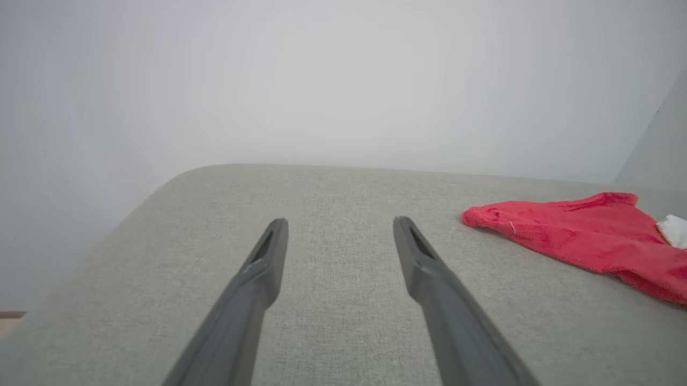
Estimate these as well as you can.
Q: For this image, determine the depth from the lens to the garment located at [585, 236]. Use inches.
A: 11.1
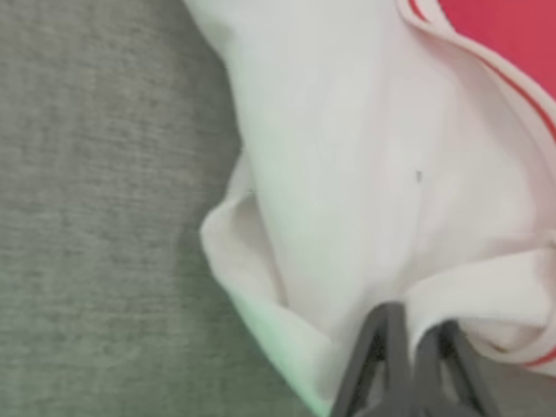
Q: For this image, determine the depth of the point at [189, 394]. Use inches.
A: 4.6
